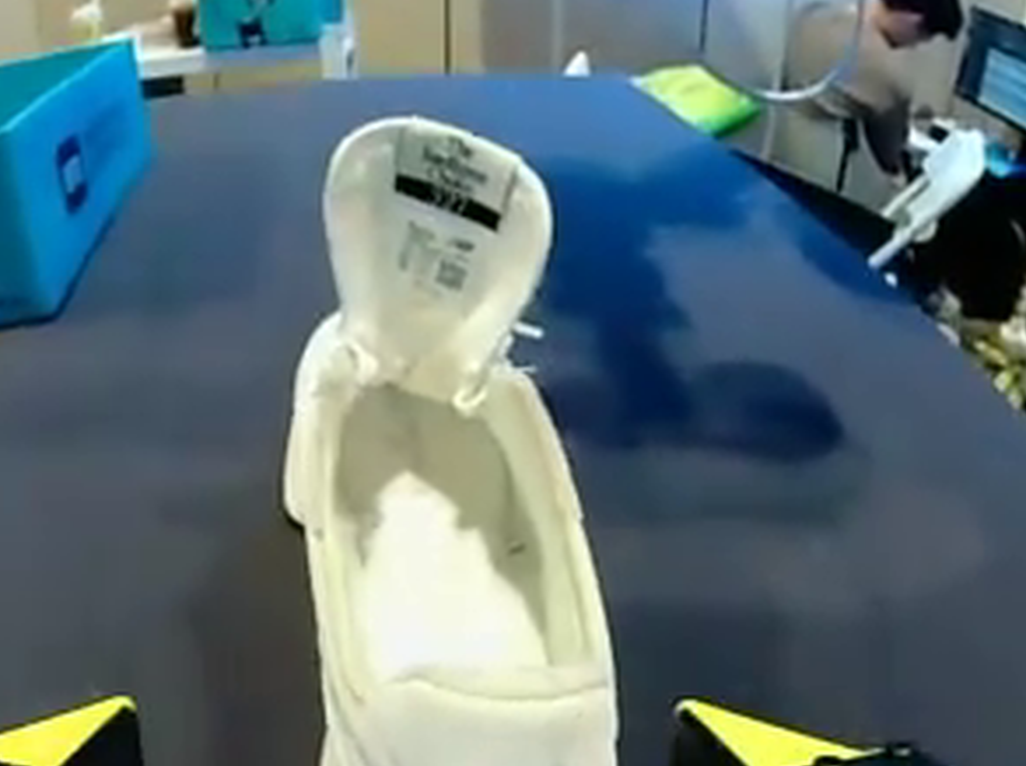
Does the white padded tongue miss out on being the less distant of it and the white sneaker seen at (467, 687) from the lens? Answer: yes
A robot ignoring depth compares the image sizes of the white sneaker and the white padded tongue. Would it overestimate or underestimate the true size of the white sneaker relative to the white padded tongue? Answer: overestimate
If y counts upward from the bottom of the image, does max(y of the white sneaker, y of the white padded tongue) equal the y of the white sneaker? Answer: no
